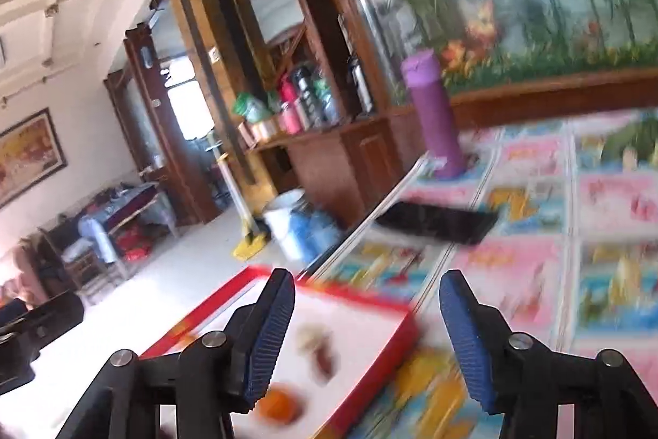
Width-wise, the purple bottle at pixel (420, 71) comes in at 0.058 m.
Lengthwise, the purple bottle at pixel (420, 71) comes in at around 0.225 m.
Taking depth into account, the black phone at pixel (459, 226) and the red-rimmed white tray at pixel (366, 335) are 0.193 m apart.
